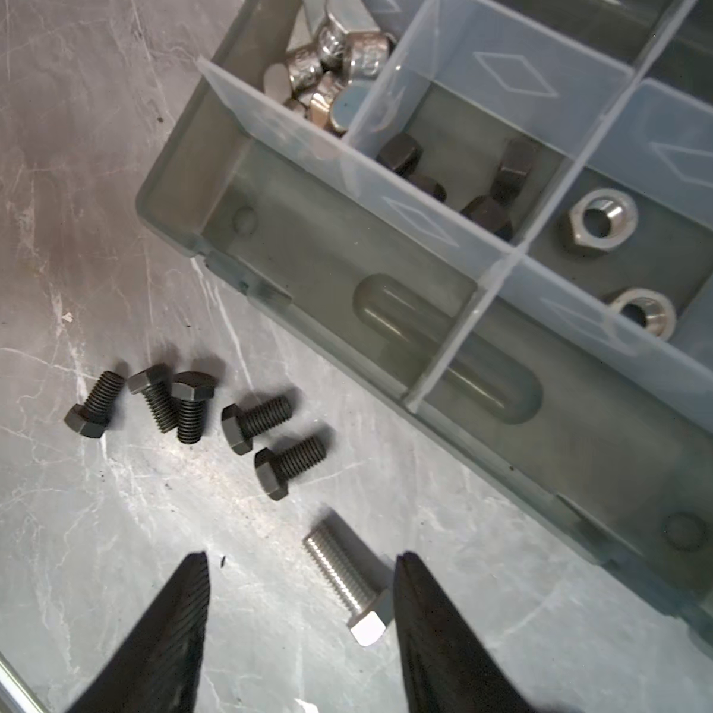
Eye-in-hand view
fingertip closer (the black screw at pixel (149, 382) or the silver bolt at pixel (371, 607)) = The silver bolt
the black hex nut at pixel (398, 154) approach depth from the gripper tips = 13.3 cm
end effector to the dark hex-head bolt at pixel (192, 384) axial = 11.4 cm
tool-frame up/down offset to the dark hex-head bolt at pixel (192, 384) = 2.2 cm down
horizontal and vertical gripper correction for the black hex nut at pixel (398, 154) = 4.6 cm to the right; 7.9 cm up
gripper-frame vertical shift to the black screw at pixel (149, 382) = 2.4 cm down
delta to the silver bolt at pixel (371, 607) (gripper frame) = 3.3 cm to the right; 9.1 cm down; 4.9 cm forward
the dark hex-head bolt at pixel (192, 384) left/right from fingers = 5.3 cm to the left
